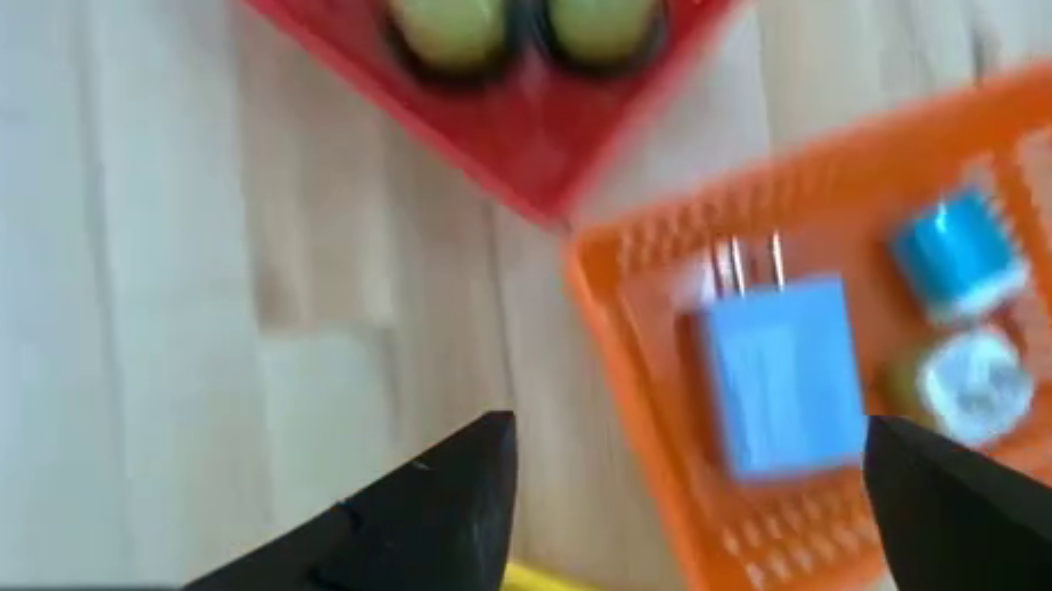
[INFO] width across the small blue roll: 3.2 centimetres.
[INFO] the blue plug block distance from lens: 22.2 centimetres.
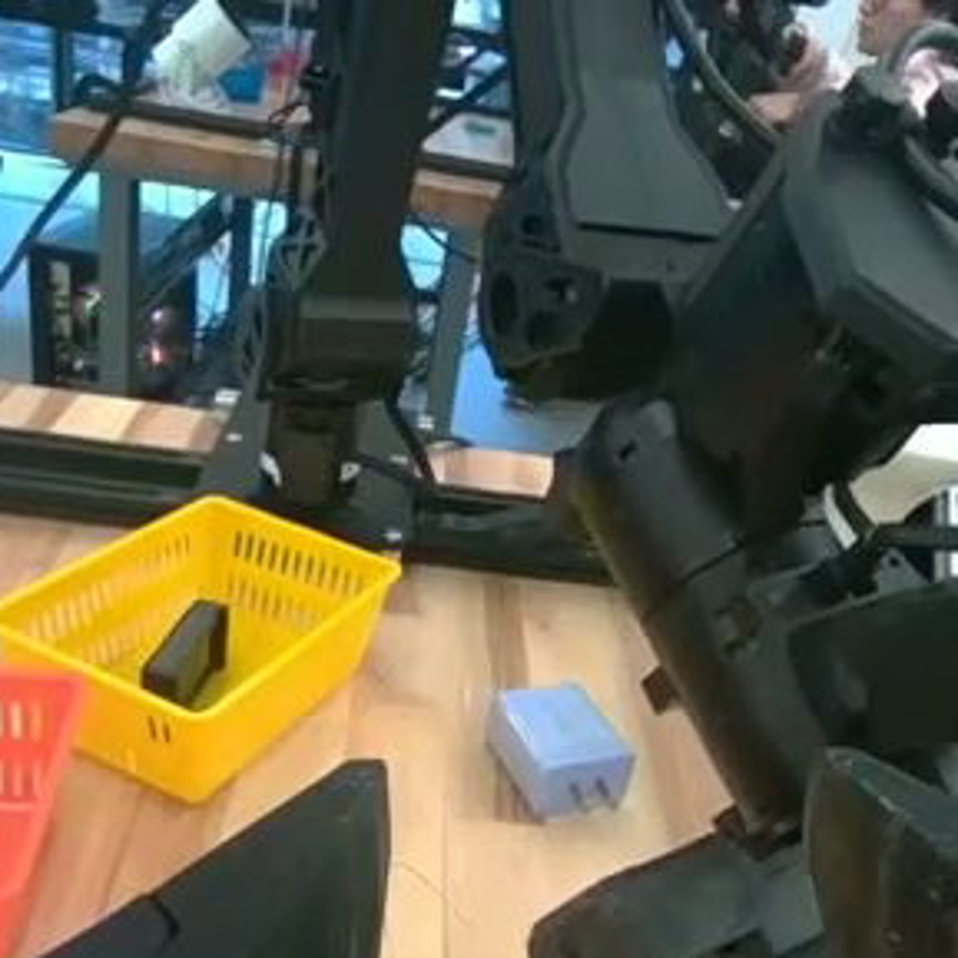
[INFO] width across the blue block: 5.8 centimetres.
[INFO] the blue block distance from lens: 45.7 centimetres.
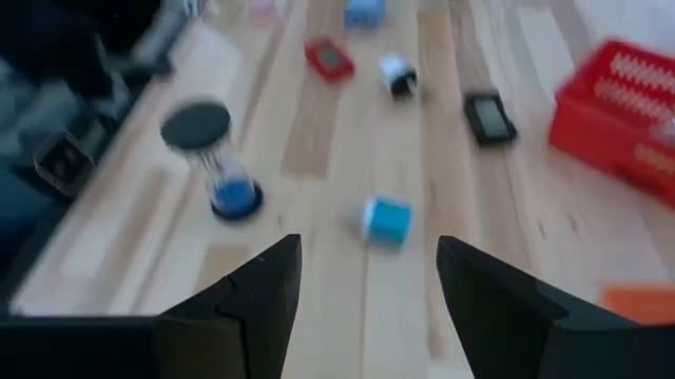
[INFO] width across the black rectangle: 3.7 centimetres.
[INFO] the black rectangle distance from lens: 33.4 centimetres.
